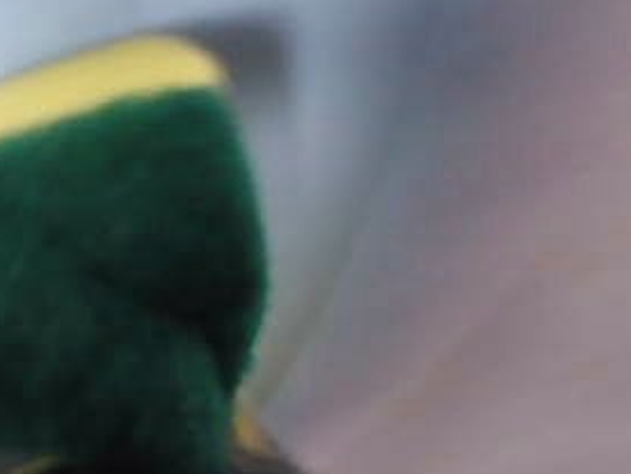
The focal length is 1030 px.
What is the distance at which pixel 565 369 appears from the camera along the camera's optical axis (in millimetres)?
250

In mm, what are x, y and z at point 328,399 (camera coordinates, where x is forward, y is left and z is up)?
(223, -3, -35)

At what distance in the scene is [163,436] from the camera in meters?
0.117

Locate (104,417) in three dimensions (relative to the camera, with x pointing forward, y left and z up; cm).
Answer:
(13.8, 2.9, -2.5)

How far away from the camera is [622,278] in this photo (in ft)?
0.836

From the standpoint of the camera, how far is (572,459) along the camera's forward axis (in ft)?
0.828

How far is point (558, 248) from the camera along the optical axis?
246mm

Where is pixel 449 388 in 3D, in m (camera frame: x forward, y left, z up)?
(0.237, -0.030, -0.034)

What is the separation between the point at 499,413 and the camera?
0.243 m

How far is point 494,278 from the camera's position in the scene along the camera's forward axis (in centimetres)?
23.9

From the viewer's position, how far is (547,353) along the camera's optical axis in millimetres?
247

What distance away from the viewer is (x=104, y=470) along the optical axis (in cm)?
10.7
